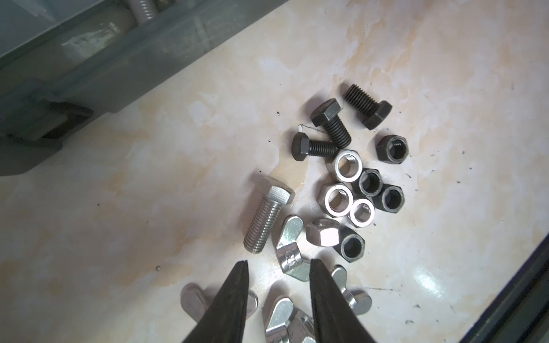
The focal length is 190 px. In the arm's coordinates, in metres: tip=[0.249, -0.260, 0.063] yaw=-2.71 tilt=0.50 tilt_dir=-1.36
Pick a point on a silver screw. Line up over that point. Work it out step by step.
Silver screw: pixel (279, 194)
Spot straight below the gripper: (267, 240)
Gap right in the image ~ 0.007 m
Gap up in the image ~ 0.032 m
Image right, in the arm's axes = (cos(yaw), sin(yaw)) = (cos(-2.71), sin(-2.71)) = (-0.908, -0.418)
Image up, in the arm's axes = (-sin(yaw), cos(yaw)) = (0.418, -0.908)
Move = gap right * image right + gap up * image up = 0.007 * (-0.908, -0.418) + 0.032 * (0.418, -0.908) = (0.007, -0.032) m
New position = tip + move = (0.249, -0.260) + (0.007, -0.032) = (0.256, -0.292) m
Distance to move = sqrt(0.007**2 + (-0.032)**2) = 0.033 m
Lined up already (within 0.02 m)? 0.033 >= 0.02, so no
